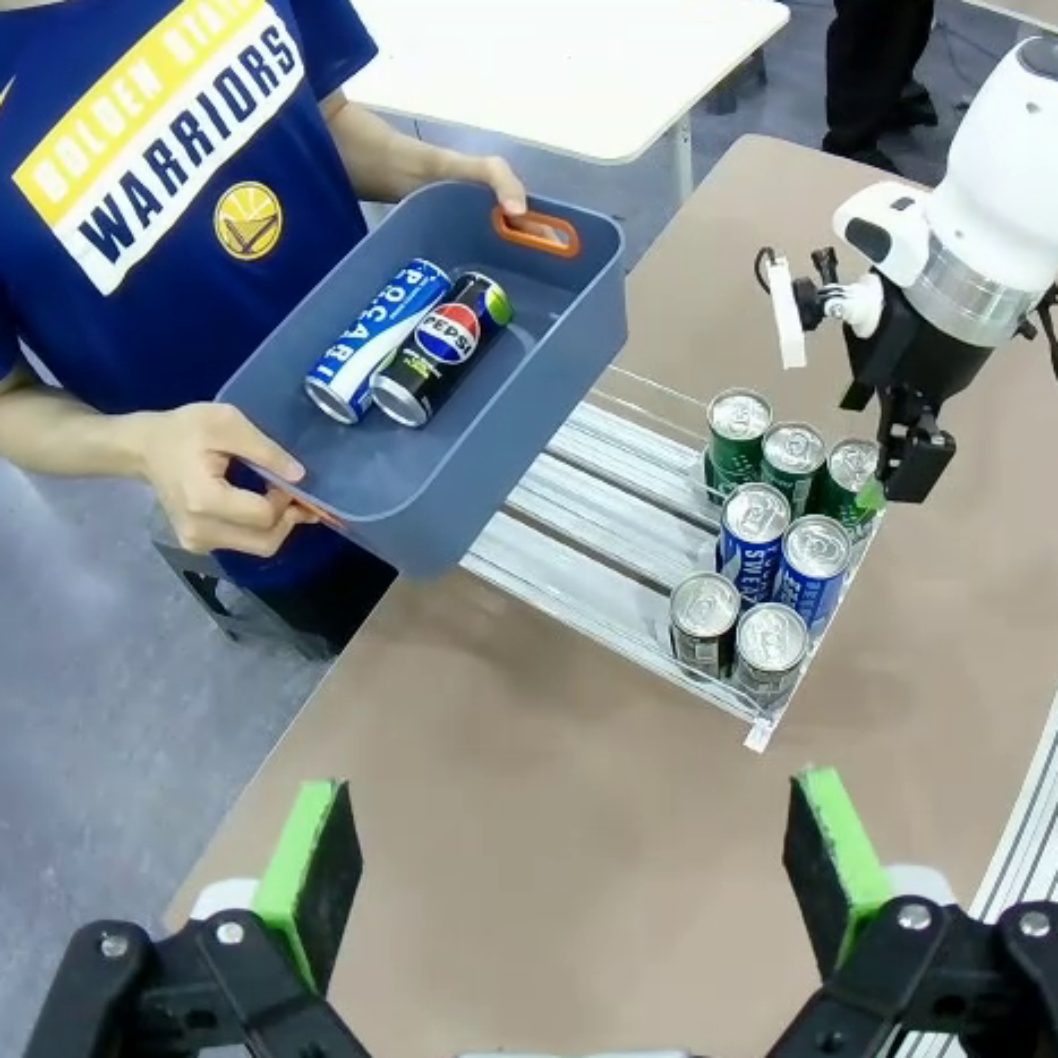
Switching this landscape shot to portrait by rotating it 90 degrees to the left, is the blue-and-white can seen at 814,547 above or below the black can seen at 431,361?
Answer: above
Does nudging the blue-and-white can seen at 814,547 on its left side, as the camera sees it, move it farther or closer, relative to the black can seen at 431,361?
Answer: farther
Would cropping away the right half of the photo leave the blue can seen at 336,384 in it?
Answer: yes
